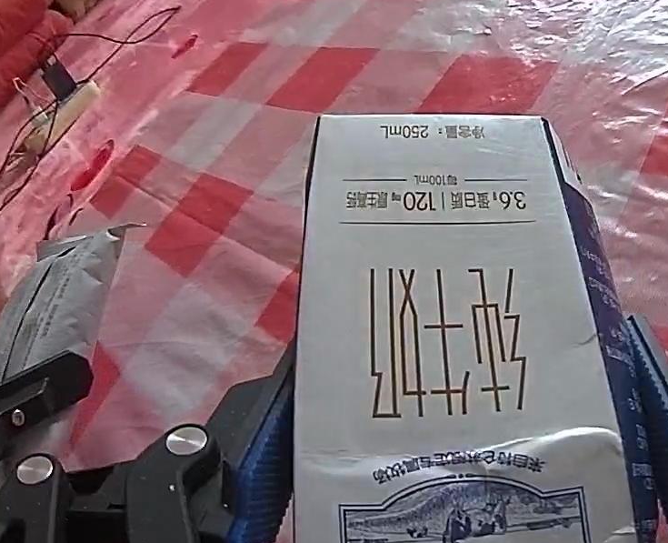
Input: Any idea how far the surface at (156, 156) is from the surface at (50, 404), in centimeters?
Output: Looks like 22 cm.
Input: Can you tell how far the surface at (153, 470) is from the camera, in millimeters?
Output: About 78 mm from the camera.
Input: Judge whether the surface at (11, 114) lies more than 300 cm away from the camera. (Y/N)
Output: N
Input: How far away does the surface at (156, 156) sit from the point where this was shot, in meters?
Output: Close to 0.36 m.
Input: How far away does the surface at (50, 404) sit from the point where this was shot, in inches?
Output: Roughly 7 in.
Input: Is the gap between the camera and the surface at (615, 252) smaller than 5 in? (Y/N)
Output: N
